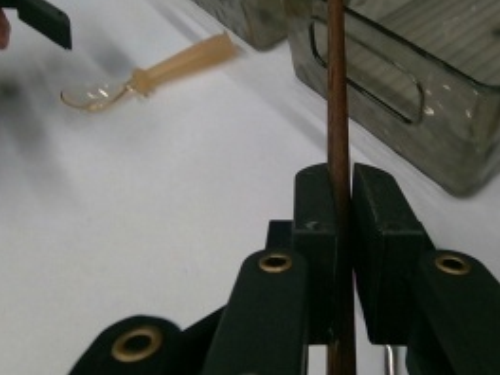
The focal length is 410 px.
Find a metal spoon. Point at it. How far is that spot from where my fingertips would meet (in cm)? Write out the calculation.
Where the fingertips would meet: pixel (331, 191), depth ≈ 11.2 cm
Metal spoon: pixel (91, 97), depth ≈ 31.4 cm
Forward = object depth − fingertip depth = 31.4 − 11.2 = 20.2 cm
Right of the fingertips ≈ -16.7 cm
Down from the fingertips ≈ -6.0 cm
Distance = √(forward² + right² + down²) = √(20.2² + (-16.7)² + (-6.0)²) = 26.9 cm
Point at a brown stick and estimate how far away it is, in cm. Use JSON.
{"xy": [341, 366], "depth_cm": 7.8}
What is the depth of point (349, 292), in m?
0.085
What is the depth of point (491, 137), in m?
0.177
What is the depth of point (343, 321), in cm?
8.2
